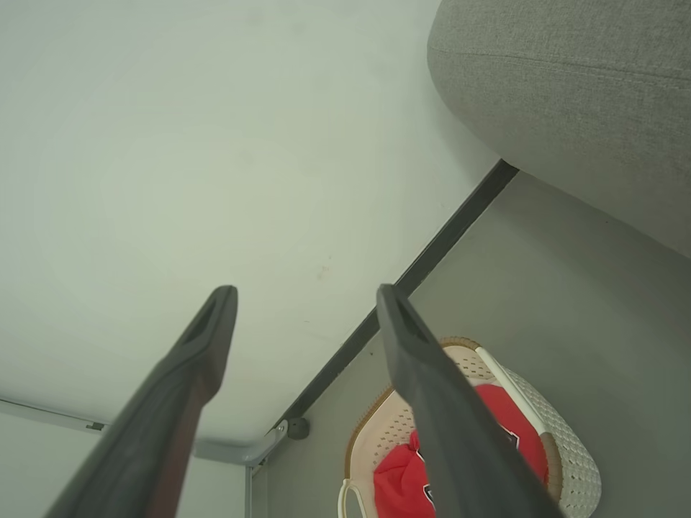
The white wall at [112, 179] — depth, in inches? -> 21.0in from the camera.
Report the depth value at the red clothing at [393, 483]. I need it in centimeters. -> 48.5cm or so.
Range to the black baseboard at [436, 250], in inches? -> Close to 28.3in.
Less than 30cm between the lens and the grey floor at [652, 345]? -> No.
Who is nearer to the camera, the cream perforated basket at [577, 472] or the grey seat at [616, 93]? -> The grey seat.
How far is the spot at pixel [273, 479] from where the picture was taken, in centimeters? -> The depth is 91.7cm.
